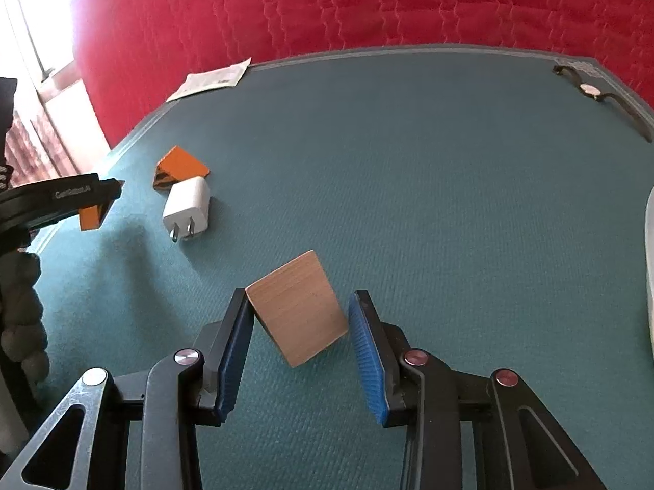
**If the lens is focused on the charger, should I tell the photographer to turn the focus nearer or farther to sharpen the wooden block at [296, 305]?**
nearer

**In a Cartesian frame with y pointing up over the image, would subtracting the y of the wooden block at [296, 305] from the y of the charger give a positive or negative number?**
positive

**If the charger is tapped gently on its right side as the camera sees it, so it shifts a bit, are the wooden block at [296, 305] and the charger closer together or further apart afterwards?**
further apart

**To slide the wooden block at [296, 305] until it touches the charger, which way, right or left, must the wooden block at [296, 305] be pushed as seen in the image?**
left

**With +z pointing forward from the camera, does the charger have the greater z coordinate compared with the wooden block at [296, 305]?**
yes

